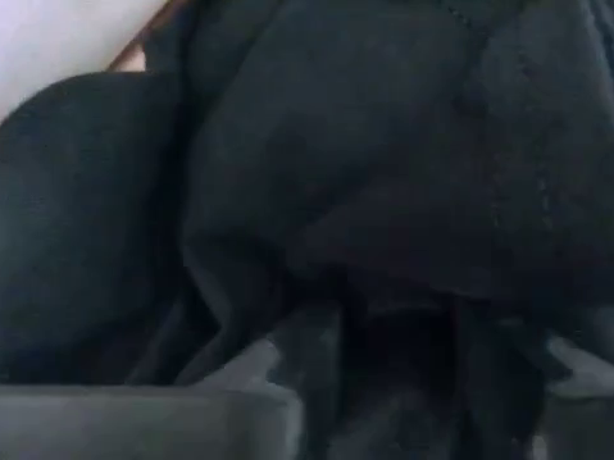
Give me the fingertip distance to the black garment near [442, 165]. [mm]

approximately 40 mm

